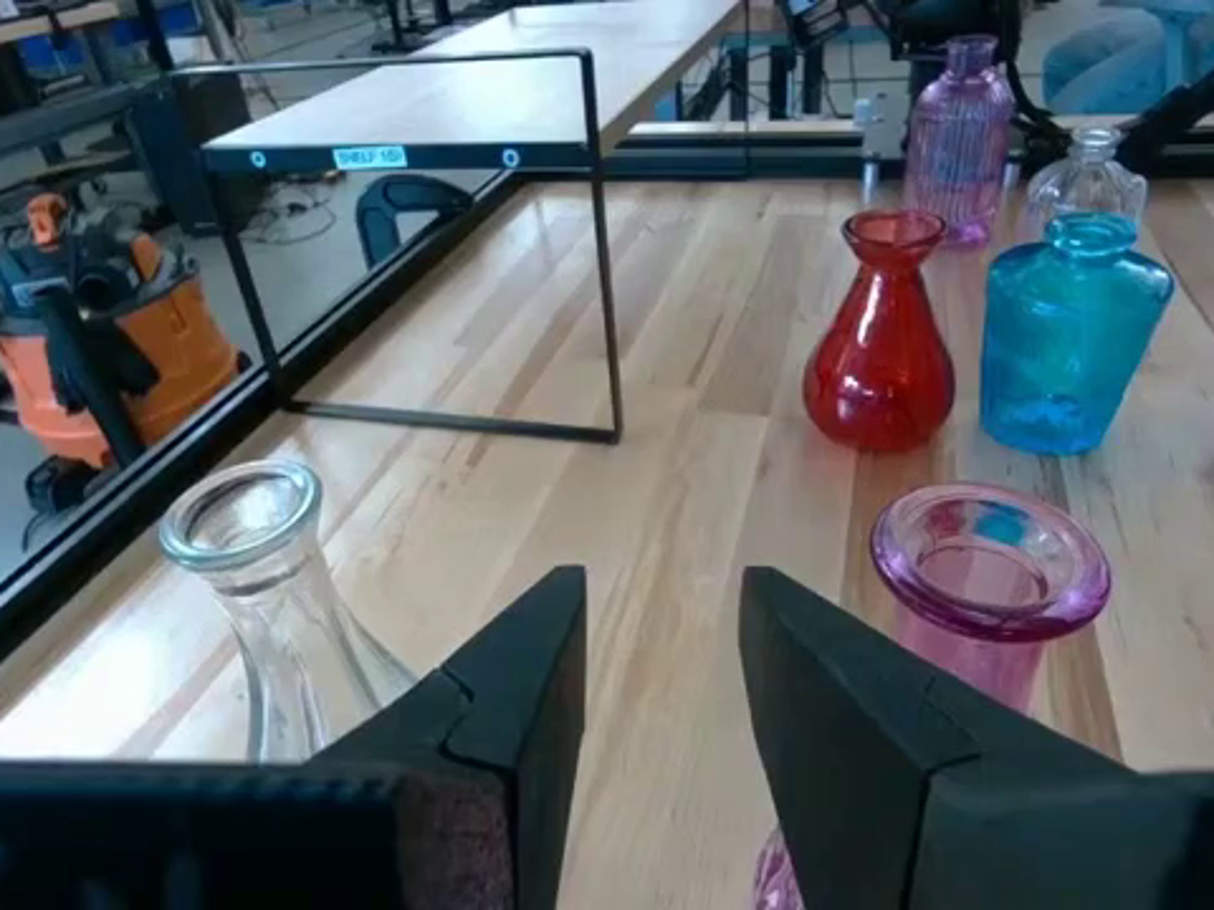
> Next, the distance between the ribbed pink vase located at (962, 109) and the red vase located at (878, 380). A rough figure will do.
11 inches
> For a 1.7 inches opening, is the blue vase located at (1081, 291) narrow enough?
no
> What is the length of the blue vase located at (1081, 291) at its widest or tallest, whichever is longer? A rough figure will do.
4 inches
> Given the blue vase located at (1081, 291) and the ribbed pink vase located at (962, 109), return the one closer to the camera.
the blue vase
